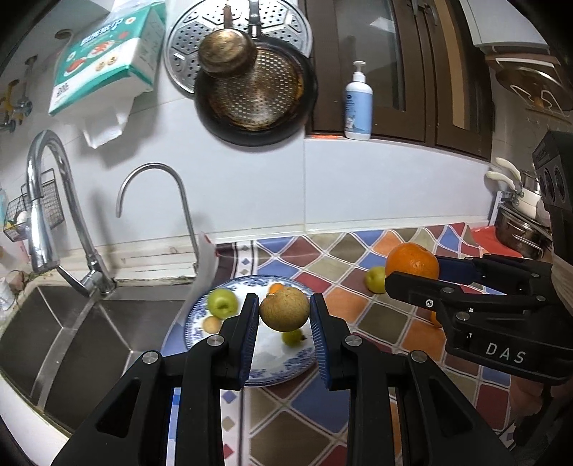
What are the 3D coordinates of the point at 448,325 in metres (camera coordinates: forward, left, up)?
(0.076, -0.076, -0.038)

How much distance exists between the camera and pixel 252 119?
0.338 m

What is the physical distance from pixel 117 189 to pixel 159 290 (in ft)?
0.837

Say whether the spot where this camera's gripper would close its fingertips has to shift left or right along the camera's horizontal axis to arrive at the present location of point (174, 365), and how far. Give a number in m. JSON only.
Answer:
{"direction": "left", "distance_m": 0.040}

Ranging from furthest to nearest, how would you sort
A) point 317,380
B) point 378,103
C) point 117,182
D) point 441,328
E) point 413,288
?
point 378,103, point 117,182, point 441,328, point 317,380, point 413,288

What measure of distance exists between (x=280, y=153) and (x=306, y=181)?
0.080 m

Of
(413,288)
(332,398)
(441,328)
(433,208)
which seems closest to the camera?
(413,288)

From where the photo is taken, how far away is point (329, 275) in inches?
16.55

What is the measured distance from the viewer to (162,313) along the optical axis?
0.364 m

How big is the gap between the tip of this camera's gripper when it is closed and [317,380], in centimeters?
17.4

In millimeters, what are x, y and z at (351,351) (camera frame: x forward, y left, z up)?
(69, -24, -38)

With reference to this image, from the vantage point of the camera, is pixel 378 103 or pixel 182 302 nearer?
pixel 182 302

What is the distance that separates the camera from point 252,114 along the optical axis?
0.332 meters

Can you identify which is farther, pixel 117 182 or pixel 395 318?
pixel 117 182

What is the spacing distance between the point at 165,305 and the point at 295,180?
1.210 feet

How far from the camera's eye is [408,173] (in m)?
0.459

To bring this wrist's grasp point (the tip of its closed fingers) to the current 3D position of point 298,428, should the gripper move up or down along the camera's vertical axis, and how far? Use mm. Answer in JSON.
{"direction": "down", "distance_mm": 167}

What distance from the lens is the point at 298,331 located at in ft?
0.918

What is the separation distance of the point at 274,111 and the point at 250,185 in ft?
0.526

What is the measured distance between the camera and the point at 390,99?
43.6cm

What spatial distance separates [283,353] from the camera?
26.8 cm

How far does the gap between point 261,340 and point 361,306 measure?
6.79 inches

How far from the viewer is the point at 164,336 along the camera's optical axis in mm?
316

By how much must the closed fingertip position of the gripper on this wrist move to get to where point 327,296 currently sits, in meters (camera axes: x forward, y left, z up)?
(0.239, -0.076, -0.057)

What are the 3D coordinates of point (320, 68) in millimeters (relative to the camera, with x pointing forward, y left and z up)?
(383, -83, 402)

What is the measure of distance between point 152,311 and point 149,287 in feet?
0.262

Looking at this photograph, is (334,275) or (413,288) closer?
(413,288)
